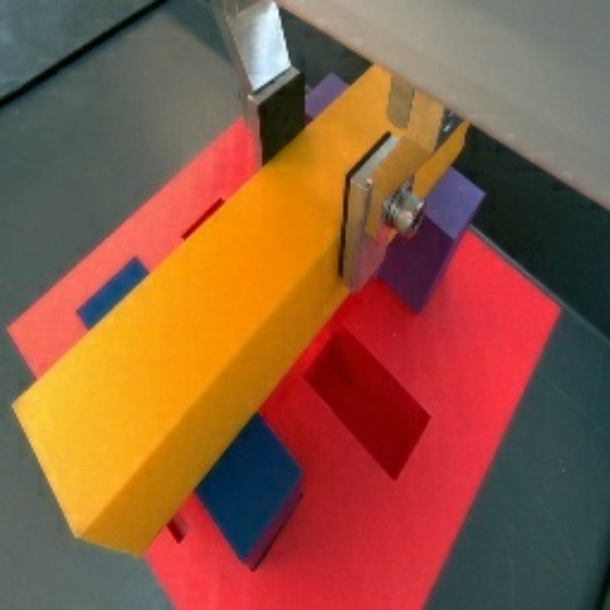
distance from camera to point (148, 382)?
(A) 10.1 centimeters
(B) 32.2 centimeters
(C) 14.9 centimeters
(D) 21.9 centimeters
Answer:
(A)
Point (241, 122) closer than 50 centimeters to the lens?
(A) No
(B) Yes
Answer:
(B)
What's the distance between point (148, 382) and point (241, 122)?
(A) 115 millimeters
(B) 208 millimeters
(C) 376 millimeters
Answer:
(B)
